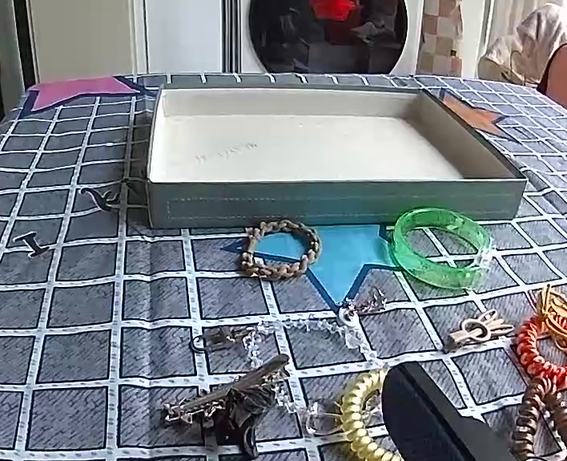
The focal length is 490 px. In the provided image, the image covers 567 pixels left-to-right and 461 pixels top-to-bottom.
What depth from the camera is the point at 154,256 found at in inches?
11.92

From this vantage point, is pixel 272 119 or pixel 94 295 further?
pixel 272 119

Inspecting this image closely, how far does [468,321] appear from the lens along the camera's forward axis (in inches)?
10.74

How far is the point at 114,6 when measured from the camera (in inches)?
41.21

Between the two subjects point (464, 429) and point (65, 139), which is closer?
point (464, 429)

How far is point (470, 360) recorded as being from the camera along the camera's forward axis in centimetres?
25.2

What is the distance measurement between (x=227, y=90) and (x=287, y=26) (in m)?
1.020

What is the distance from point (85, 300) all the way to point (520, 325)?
10.45 inches

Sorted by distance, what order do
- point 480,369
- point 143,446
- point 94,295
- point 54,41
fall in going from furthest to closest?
point 54,41, point 94,295, point 480,369, point 143,446

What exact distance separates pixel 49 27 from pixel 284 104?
2.814 ft

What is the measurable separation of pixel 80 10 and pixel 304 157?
91.0cm

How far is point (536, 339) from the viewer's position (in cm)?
26.8

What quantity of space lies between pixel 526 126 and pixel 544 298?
15.13 inches

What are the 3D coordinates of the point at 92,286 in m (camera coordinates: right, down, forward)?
(-0.112, 0.034, 0.275)

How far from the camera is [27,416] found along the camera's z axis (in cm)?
19.8

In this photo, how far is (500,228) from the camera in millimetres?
371

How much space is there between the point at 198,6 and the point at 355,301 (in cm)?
132.6

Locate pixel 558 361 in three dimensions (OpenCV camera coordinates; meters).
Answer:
(0.168, 0.075, 0.256)

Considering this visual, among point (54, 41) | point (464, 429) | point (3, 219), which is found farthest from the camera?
point (54, 41)

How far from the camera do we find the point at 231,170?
39.8 centimetres

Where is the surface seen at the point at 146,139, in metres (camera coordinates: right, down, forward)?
(-0.127, -0.087, 0.448)

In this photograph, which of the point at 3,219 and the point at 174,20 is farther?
the point at 174,20

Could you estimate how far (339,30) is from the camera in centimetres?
142.9
